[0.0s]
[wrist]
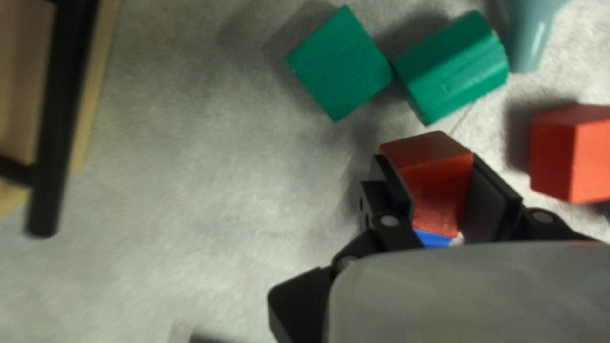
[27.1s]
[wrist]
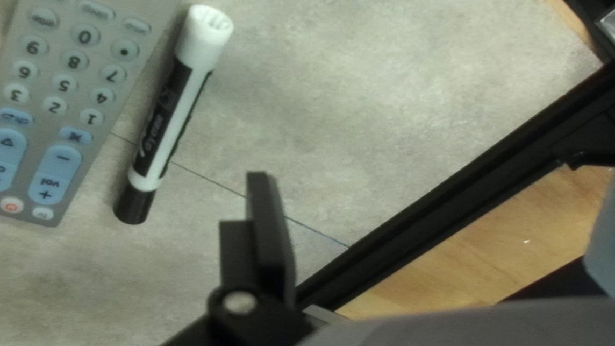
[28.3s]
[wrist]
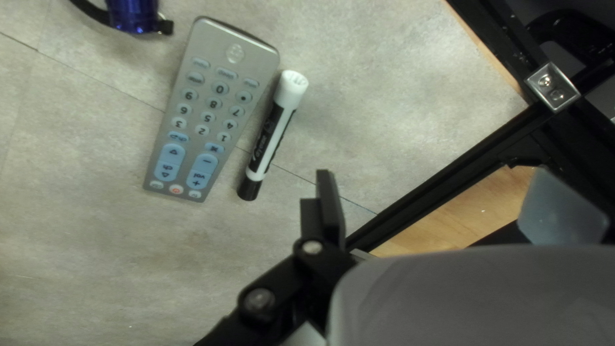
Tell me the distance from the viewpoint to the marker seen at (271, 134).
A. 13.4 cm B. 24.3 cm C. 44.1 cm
B

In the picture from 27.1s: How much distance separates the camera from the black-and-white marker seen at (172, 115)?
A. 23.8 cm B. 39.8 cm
A

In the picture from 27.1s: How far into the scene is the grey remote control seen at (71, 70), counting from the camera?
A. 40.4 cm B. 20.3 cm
B

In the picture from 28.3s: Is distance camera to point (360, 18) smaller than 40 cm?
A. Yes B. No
A

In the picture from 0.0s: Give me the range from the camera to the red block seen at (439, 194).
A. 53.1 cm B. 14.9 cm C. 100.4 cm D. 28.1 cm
B

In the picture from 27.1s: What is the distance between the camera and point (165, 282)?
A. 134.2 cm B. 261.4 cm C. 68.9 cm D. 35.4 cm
D

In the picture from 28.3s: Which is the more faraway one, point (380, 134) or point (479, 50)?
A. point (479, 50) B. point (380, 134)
B

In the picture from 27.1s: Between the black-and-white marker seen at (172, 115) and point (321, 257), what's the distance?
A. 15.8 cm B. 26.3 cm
A

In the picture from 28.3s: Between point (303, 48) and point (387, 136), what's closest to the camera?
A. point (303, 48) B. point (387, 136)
A

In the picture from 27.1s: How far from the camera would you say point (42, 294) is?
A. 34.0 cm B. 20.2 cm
A

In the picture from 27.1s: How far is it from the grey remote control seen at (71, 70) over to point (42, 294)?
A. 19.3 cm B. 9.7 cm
A

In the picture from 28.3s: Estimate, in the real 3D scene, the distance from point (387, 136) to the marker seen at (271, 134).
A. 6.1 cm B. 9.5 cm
B

